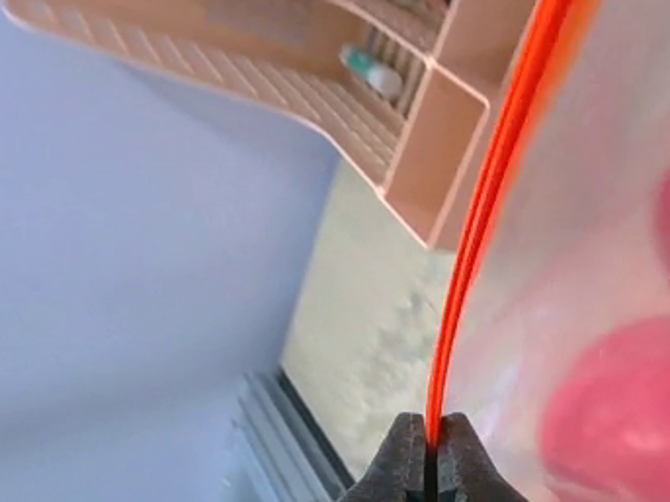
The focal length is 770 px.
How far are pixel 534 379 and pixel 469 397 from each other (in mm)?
63

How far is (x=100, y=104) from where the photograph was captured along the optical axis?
66.0 centimetres

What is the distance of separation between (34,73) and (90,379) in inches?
11.22

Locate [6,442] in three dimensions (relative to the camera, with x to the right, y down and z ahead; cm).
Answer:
(-30.8, 18.2, 75.0)

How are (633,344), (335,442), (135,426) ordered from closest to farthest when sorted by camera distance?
1. (633,344)
2. (335,442)
3. (135,426)

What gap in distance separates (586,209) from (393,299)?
20.5cm

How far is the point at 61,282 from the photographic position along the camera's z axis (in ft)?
2.321

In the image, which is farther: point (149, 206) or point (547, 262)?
point (149, 206)

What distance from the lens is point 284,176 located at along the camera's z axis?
2.436 ft

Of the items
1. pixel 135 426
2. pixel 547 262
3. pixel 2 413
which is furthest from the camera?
pixel 135 426

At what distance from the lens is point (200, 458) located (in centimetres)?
84.5

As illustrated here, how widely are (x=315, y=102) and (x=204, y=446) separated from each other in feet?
1.393

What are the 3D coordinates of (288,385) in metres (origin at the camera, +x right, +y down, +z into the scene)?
(-0.047, 0.136, 0.776)

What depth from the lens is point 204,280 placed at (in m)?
0.759

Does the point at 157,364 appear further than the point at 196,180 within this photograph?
Yes

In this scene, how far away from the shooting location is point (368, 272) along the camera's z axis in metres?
0.646

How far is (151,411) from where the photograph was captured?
79.8cm

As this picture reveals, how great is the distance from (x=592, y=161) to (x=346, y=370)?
12.00 inches

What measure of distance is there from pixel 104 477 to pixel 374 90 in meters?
0.481

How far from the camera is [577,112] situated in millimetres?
446

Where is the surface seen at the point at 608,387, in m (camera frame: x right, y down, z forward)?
(0.143, 0.071, 0.384)

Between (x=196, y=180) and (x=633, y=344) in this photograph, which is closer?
(x=633, y=344)

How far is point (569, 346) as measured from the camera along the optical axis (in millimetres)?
426
